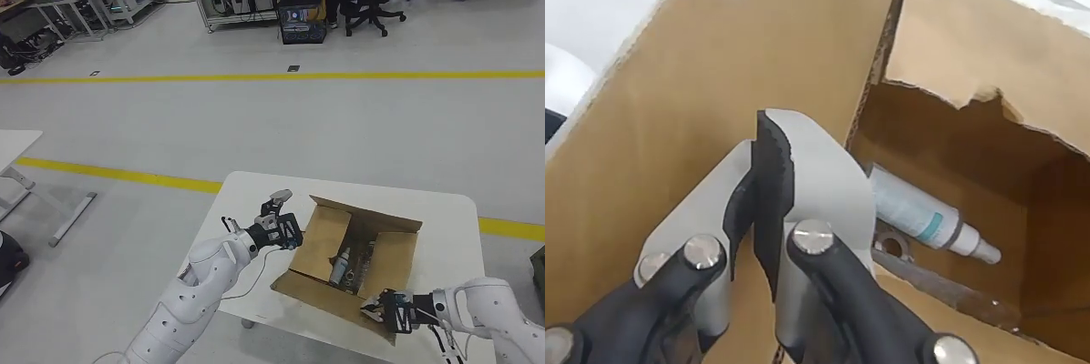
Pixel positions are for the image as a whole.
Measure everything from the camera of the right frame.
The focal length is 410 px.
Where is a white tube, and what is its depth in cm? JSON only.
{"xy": [927, 220], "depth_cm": 33.0}
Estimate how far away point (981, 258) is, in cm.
33.6
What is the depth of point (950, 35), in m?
0.240
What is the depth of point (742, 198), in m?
0.107
